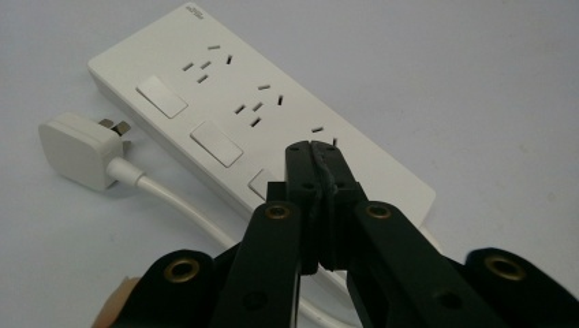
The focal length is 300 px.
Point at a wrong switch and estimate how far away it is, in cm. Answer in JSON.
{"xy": [216, 144], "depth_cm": 16.8}
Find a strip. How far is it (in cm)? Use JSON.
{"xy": [226, 103], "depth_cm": 18.0}
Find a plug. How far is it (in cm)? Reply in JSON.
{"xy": [78, 146], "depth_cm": 14.6}
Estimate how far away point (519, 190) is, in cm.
22.7
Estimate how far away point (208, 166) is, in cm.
16.3
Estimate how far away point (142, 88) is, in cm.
17.3
